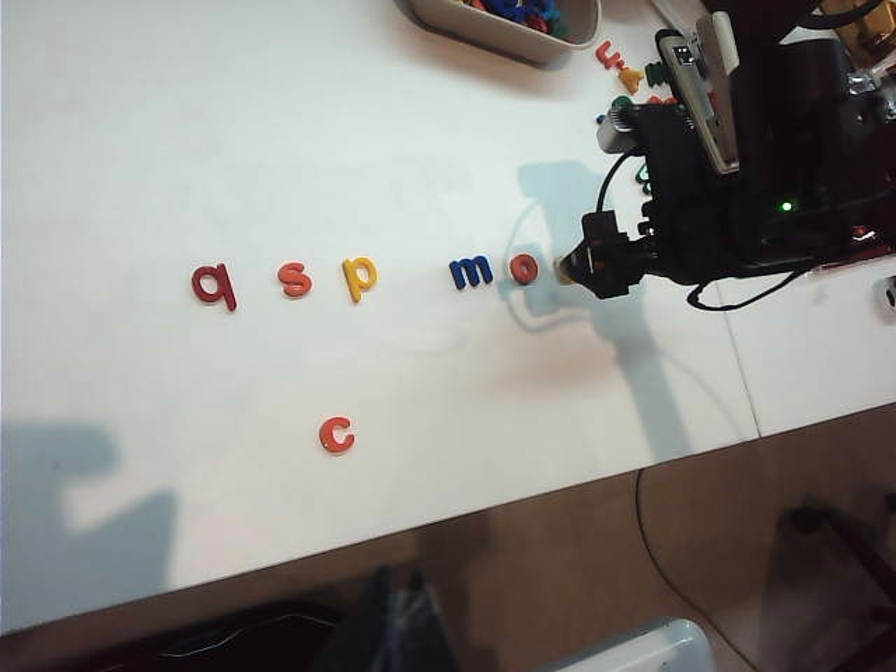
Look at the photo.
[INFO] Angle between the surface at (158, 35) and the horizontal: 0°
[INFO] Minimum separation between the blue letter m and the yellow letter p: 6.2 cm
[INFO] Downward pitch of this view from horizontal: 61°
